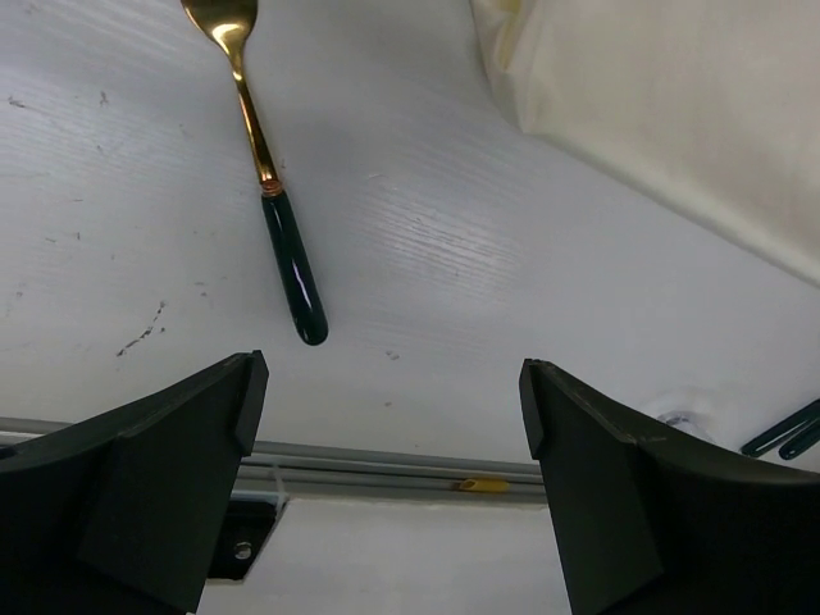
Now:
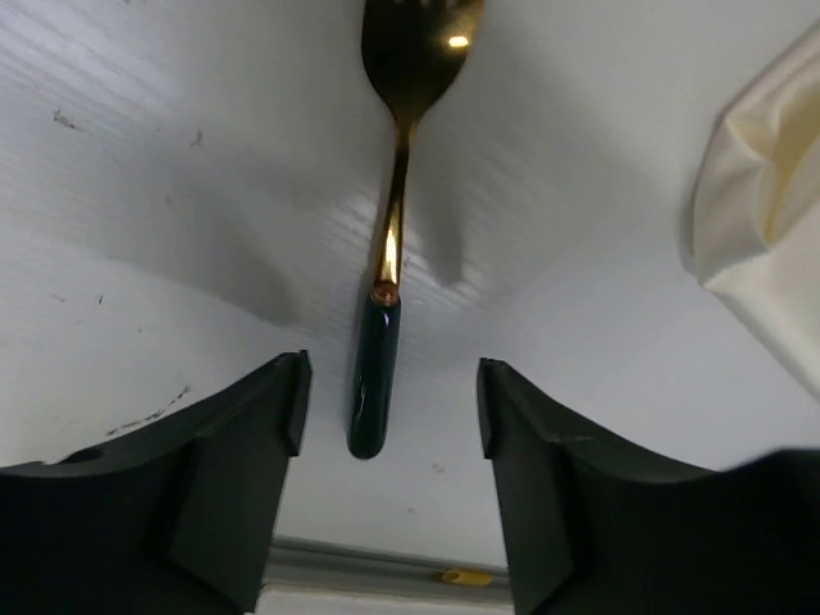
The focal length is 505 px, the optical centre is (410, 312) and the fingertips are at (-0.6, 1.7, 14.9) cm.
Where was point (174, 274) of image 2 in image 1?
[122, 207]
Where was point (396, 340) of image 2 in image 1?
[294, 223]
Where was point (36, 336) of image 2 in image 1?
[44, 274]
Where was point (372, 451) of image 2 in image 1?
[320, 338]
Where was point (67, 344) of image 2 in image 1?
[66, 277]
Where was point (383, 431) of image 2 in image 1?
[323, 316]
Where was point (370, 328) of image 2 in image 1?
[270, 219]
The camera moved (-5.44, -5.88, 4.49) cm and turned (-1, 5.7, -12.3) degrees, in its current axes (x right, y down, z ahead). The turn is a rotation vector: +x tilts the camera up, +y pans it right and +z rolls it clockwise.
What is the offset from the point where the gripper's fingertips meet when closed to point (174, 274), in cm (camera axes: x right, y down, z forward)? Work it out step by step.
In image 1: (122, 207)
Lens distortion: small
Corrected for the turn = (122, 207) rotated by (1, -5.7, 12.3) degrees = (83, 122)
Parallax in y = 122 - 274 = -152 px
Pixels from centre = 122 - 312 = -190 px
Depth = (focal length · move down - pixels from centre · move ahead) / parallax = (505 · (-5.88) - (-190) · 4.49) / (-152) = (-2969.4 - (-853.1)) / (-152) = -2116.3 / (-152) = 13.9 cm
Right of the camera = (x - centre x) · depth / focal length = (174 - 410) · 13.9 / 505 = -6.5 cm
Down from the camera = (y - centre y) · depth / focal length = (274 - 312) · 13.9 / 505 = -1.0 cm
From the fingertips = (right, down, depth) - fingertips = (-6.5, -1.0, 13.9) - (-0.6, 1.7, 14.9) = (-5.9, -2.7, -1.0) cm
Would closing now pinch that exact spot? no
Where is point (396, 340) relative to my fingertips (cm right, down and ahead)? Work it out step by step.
In image 1: (294, 223)
Lens distortion: small
Corrected for the turn = (294, 223) rotated by (1, -5.7, 12.3) degrees = (263, 183)
Parallax in y = 183 - 340 = -157 px
Pixels from centre = 183 - 312 = -129 px
Depth = (focal length · move down - pixels from centre · move ahead) / parallax = (505 · (-5.88) - (-129) · 4.49) / (-157) = (-2969.4 - (-579.21)) / (-157) = -2390.19 / (-157) = 15.2 cm
Right of the camera = (x - centre x) · depth / focal length = (396 - 410) · 15.2 / 505 = -0.4 cm
Down from the camera = (y - centre y) · depth / focal length = (340 - 312) · 15.2 / 505 = 0.8 cm
From the fingertips = (right, down, depth) - fingertips = (-0.4, 0.8, 15.2) - (-0.6, 1.7, 14.9) = (0.2, -0.9, 0.3) cm
Would closing now pinch that exact spot? maybe
